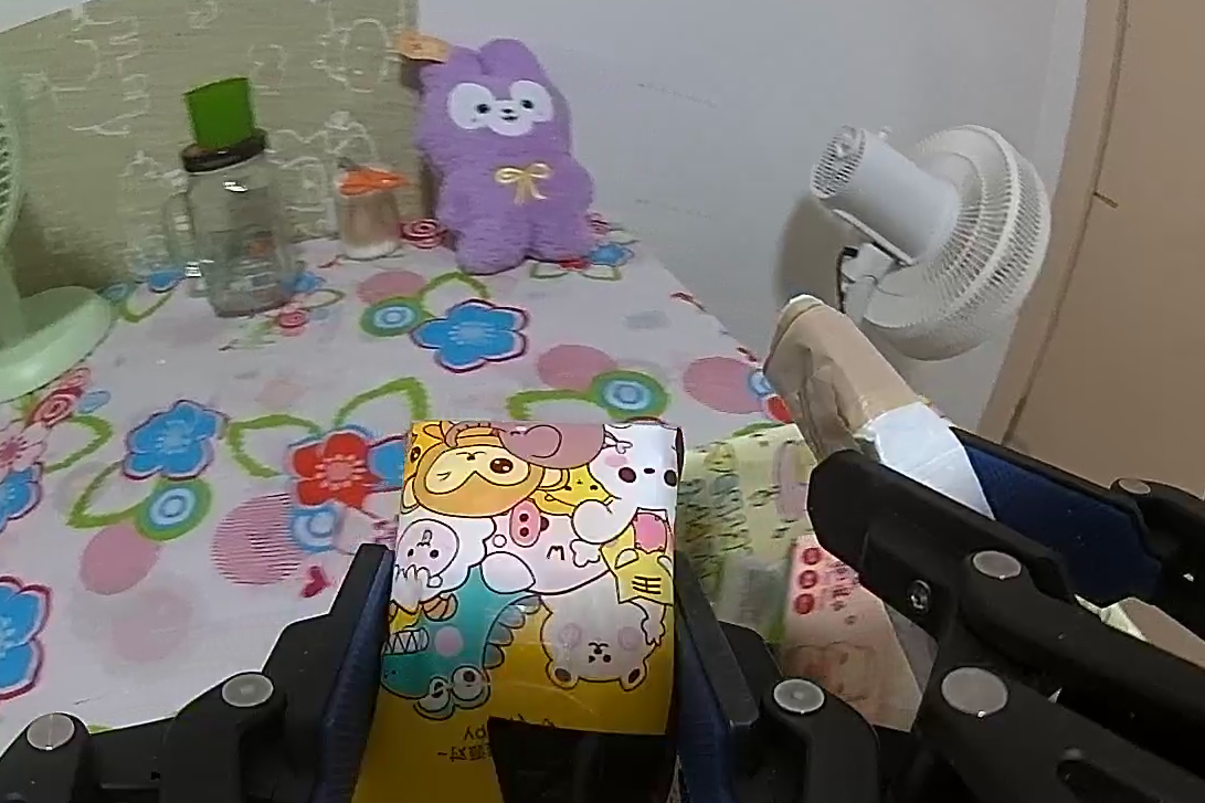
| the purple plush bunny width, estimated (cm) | 11.4 |
